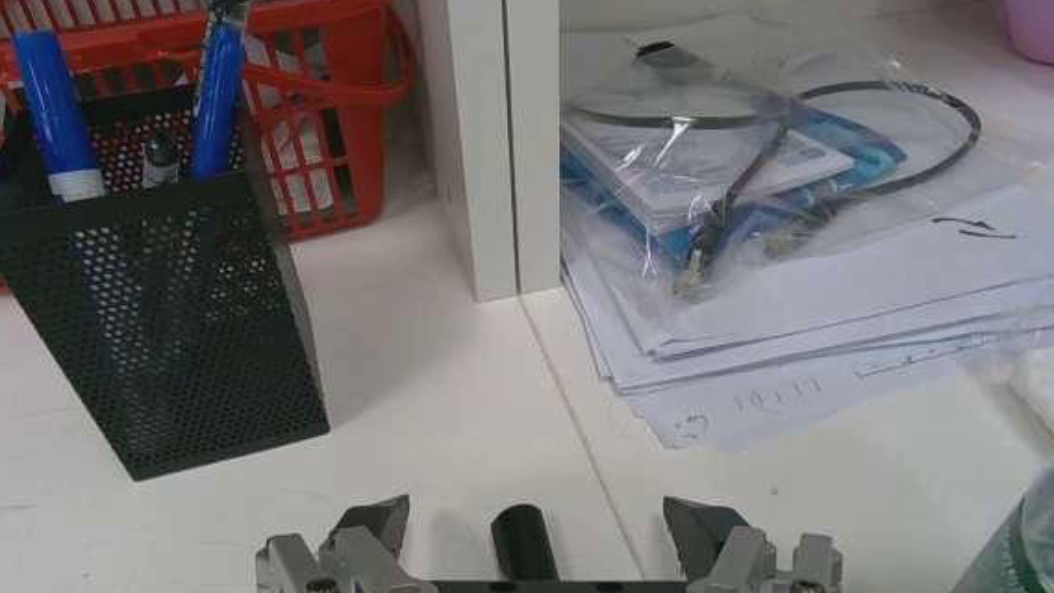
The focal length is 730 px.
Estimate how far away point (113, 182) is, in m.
0.257
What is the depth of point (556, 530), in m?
0.235
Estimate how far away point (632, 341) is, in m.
0.285
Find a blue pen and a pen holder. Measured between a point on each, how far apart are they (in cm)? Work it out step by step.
Blue pen: at (60, 125), depth: about 22.2 cm
Pen holder: at (160, 291), depth: about 21.2 cm
Offset across the image: about 6.4 cm
Depth offset = 22.2 - 21.2 = 1.0 cm
Total distance = sqrt(offset across the image^2 + depth offset^2) = sqrt(6.4^2 + 1.0^2) = 6.5 cm
